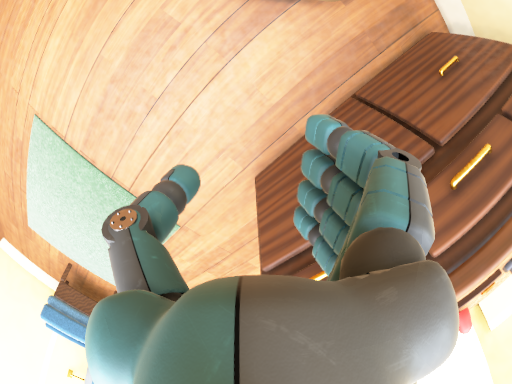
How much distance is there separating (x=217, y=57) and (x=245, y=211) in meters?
0.797

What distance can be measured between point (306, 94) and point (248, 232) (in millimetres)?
846

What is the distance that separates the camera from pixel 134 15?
565mm

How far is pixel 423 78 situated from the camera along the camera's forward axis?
1.587 ft

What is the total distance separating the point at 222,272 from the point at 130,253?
158.5 centimetres

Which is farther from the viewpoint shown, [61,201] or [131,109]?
[61,201]

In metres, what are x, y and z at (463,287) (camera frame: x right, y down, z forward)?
(0.328, 0.151, 0.200)

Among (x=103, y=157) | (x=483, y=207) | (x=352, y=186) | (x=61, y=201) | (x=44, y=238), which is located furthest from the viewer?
(x=44, y=238)

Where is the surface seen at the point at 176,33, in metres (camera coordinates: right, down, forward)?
(-0.314, -0.626, 0.644)

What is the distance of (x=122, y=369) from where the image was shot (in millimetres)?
30

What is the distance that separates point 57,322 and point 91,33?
2.194m

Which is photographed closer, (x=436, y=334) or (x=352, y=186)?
(x=436, y=334)

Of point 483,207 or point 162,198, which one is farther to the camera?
point 483,207

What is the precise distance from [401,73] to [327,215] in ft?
2.647

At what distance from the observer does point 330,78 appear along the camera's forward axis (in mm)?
780

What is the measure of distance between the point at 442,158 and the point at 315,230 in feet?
1.428

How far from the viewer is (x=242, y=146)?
96.0 cm

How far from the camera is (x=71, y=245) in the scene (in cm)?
136.6

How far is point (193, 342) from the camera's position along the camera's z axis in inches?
0.92

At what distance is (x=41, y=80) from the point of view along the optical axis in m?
0.621

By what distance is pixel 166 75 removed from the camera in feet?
2.445

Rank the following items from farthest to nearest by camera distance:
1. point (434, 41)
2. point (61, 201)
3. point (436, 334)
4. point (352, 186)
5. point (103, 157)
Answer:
point (61, 201) → point (103, 157) → point (434, 41) → point (352, 186) → point (436, 334)

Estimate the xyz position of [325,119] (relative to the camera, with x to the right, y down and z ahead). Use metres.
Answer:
(0.046, -0.048, 0.133)
